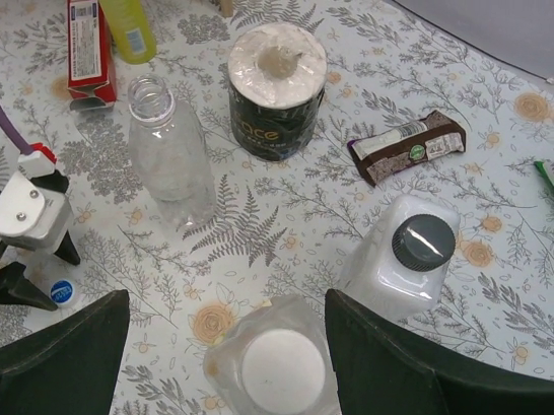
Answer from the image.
1. From the camera's view, to sweep the yellow squeeze bottle at (126, 19) away from the gripper, do you sweep to the left?
yes
2. Sorting the image centre and the yellow squeeze bottle at (126, 19) by x descending, which comes first, the object or the centre?
the centre
3. Which of the yellow squeeze bottle at (126, 19) or the wide white bottle cap at (282, 369) would a wiper moving downward from the image's top border reach sooner?
the yellow squeeze bottle
4. After turning the picture upside down, would the yellow squeeze bottle at (126, 19) end up nearer the top edge than the wide white bottle cap at (282, 369)?
no
5. If both were the same real size, which would look smaller in the photo: the yellow squeeze bottle at (126, 19) or the wide white bottle cap at (282, 369)?
the yellow squeeze bottle
6. Viewed in portrait after an anticlockwise quarter-turn, does the red box at (92, 76) lie toward the bottom or top?
bottom
